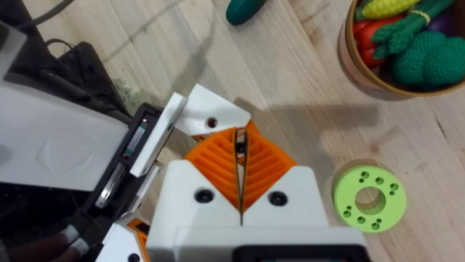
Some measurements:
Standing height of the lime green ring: 2.0 cm
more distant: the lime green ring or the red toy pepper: the lime green ring
